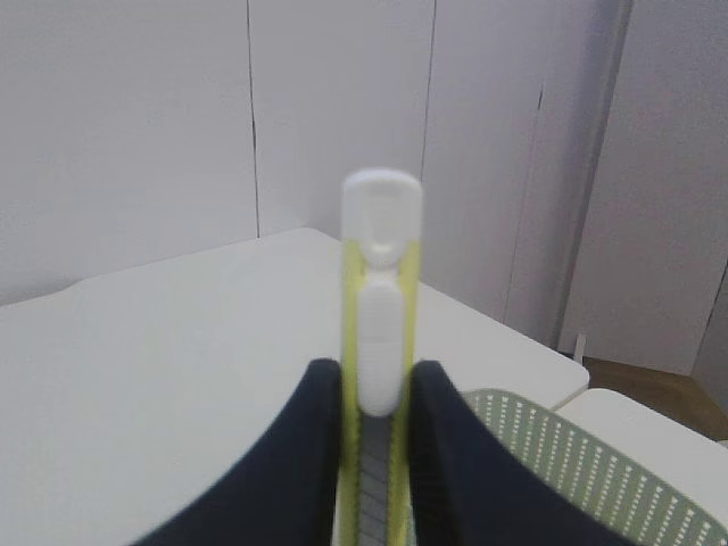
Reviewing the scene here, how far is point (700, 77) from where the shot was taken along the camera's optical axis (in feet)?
4.56

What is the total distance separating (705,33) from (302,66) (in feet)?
3.41

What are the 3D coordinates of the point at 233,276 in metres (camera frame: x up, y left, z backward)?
(-0.035, 0.202, -0.865)

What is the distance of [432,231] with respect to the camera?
1.31 meters

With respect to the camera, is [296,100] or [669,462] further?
[296,100]

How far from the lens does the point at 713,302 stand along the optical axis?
1.61 m

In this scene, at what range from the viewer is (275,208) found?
101.6 cm

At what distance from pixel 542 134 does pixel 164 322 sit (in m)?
1.09

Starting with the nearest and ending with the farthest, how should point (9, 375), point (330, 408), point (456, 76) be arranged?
1. point (330, 408)
2. point (9, 375)
3. point (456, 76)

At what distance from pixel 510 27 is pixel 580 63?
315 mm

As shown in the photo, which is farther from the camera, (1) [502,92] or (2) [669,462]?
(1) [502,92]

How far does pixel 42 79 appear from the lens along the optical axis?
726 mm

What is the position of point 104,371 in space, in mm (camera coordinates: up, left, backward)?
(-131, 292, -632)

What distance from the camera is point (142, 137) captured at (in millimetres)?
828

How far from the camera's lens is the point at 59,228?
798mm

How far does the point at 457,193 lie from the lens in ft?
4.33

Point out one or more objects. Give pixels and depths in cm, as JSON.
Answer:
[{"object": "yellow utility knife", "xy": [383, 330], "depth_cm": 10.3}]

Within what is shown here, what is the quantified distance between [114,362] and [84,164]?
0.31 m
